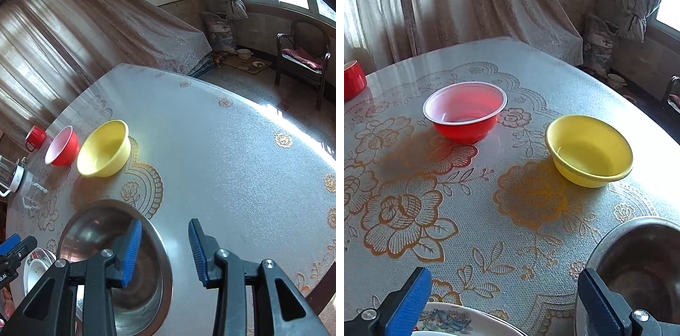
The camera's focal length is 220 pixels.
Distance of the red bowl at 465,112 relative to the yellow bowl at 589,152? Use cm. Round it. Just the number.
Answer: 20
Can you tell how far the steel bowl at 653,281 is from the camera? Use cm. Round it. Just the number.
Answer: 18
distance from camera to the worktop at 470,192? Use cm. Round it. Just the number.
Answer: 25
